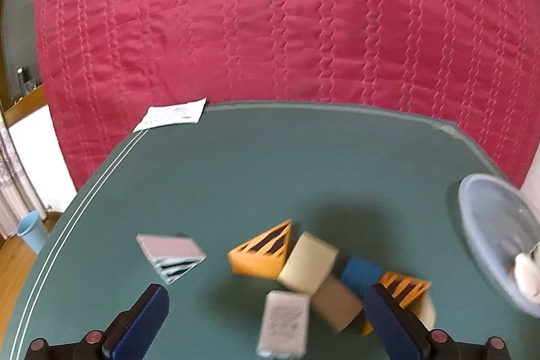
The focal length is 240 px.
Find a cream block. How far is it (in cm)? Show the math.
Location: (308, 263)
Endpoints: (289, 256), (327, 276)
Span in pixels = √((327 − 289)² + (276 − 256)²) = 43 px
Physical span ≈ 3.1 cm
Depth = focal length × physical span ÷ span in pixels = 240 × 3.1 ÷ 43 = 17.3 cm
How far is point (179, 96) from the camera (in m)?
0.48
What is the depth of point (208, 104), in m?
0.49
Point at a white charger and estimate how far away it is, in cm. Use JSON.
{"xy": [285, 326], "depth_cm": 14.2}
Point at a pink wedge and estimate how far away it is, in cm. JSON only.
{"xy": [171, 256], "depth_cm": 17.6}
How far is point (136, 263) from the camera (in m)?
0.20
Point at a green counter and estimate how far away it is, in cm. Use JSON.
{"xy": [228, 176], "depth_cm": 29.2}
